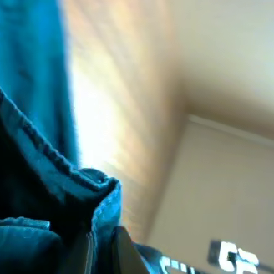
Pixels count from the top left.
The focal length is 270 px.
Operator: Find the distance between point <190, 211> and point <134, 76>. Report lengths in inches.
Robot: 27.3 inches
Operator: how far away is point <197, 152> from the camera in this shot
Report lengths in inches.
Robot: 44.9 inches
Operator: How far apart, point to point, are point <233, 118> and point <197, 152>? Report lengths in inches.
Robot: 7.5 inches
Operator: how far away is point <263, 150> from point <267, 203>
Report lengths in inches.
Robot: 7.8 inches
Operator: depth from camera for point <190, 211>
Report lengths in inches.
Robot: 42.4 inches
